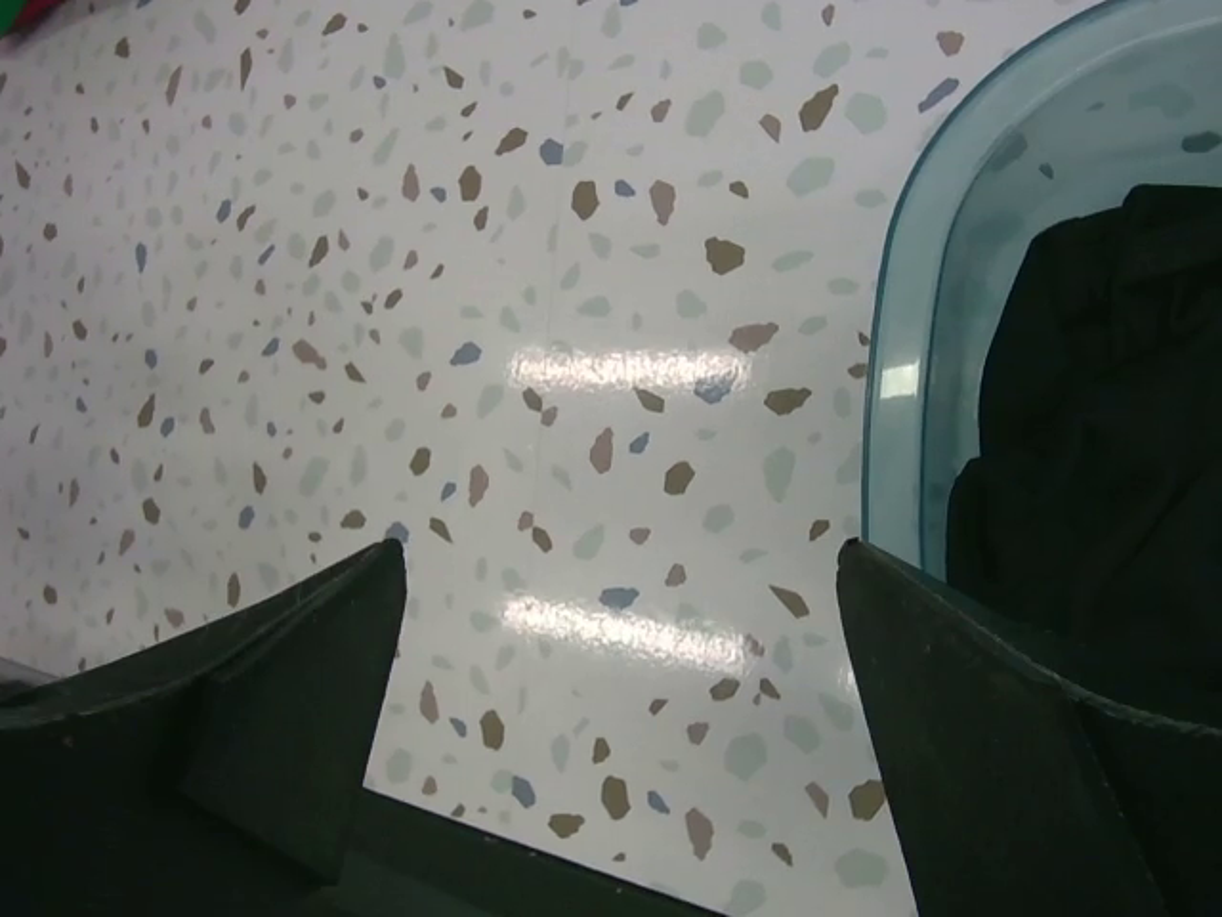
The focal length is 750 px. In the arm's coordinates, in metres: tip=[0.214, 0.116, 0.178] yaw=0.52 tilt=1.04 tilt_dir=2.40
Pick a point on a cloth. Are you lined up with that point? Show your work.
Cloth: at (1083, 520)
Going straight down, the gripper lands at: (820, 548)
Offset right in the picture ≈ 0.088 m
Offset up in the picture ≈ 0.009 m
Picture right, in the arm's axes = (cos(yaw), sin(yaw)) = (cos(0.52), sin(0.52)) = (0.868, 0.497)
Picture up, in the arm's axes = (-sin(yaw), cos(yaw)) = (-0.497, 0.868)
Move = offset right × picture right + offset up × picture up = 0.088 × (0.868, 0.497) + 0.009 × (-0.497, 0.868) = (0.072, 0.052) m
Target = tip + move = (0.214, 0.116) + (0.072, 0.052) = (0.286, 0.168) m
Distance to move = √(0.072² + 0.052²) = 0.089 m
Lined up (within 0.02 m)? 0.089 ≥ 0.02, so no
